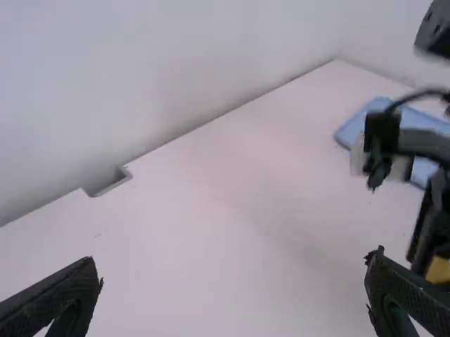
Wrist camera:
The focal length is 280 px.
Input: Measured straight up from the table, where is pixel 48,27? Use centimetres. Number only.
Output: 20.0
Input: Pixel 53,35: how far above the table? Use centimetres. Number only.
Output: 19.1
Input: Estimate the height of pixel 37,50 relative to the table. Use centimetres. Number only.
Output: 18.0
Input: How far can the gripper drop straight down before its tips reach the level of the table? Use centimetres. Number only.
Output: 21.5
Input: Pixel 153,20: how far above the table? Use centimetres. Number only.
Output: 19.1
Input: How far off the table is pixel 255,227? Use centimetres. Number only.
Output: 0.0
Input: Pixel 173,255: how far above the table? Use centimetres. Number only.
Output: 0.0
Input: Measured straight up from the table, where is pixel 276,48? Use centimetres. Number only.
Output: 9.6
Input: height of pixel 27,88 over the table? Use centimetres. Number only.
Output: 14.4
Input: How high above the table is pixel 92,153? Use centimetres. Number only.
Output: 2.8
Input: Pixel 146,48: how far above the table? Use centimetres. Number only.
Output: 15.7
